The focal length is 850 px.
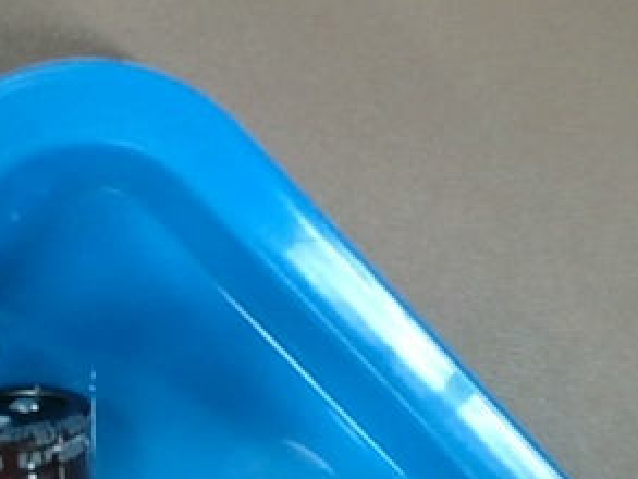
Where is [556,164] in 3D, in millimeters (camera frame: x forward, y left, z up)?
(193, -52, 17)

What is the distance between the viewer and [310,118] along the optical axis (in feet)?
0.59

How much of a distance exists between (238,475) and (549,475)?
0.215 feet

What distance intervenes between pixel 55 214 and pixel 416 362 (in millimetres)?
78

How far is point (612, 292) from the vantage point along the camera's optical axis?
0.660 ft

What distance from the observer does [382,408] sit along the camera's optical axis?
0.582 feet

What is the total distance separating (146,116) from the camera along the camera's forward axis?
142mm

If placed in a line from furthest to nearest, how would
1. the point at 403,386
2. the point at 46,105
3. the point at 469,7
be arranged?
1. the point at 469,7
2. the point at 403,386
3. the point at 46,105

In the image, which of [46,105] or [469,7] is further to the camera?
[469,7]

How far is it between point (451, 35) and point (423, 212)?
0.125ft

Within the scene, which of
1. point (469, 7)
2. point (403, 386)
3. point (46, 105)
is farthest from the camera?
point (469, 7)

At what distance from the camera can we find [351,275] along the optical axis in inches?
6.08

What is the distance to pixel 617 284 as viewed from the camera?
0.660 ft

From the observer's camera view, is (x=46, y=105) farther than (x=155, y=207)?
No

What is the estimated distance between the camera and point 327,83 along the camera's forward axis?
0.18 m

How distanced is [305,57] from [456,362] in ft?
0.23

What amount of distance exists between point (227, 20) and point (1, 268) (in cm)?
6.9

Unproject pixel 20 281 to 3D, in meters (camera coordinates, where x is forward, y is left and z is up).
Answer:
(0.170, 0.062, -0.009)

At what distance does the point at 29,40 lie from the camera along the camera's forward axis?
16.4cm

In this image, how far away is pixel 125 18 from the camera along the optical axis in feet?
0.55

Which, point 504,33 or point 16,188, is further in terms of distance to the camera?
point 504,33

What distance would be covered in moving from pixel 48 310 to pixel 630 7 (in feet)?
0.47

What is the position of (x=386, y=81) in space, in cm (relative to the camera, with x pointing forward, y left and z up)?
(18.2, -1.4, 3.4)
